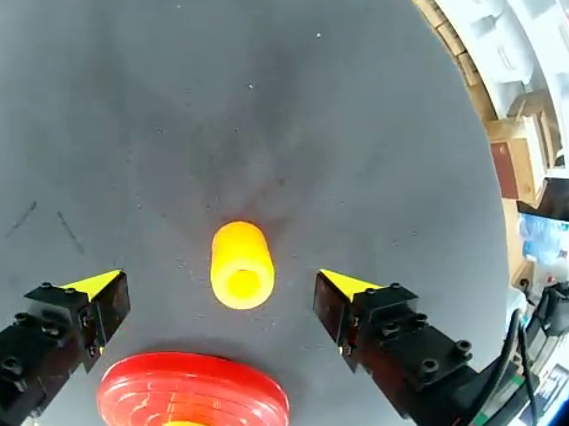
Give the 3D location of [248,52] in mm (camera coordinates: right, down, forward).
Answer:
(-18, -95, 133)

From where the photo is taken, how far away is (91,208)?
131 millimetres

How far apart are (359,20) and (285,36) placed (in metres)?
0.059

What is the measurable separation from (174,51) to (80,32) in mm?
80

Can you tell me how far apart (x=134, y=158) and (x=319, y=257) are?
0.128 m

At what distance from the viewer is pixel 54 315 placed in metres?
0.050

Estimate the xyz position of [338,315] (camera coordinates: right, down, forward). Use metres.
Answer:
(0.022, 0.039, 0.094)

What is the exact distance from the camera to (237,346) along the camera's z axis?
16.6 centimetres

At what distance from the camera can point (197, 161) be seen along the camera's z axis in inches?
5.47

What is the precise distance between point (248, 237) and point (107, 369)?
0.171m

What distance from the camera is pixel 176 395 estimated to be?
0.458 ft

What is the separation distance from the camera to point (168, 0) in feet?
0.376

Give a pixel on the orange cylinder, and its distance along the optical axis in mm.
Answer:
(243, 264), 102 mm

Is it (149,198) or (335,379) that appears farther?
(335,379)

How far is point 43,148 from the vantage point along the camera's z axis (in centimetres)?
11.5

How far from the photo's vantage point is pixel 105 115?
0.122 meters

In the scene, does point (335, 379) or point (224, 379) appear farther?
point (335, 379)
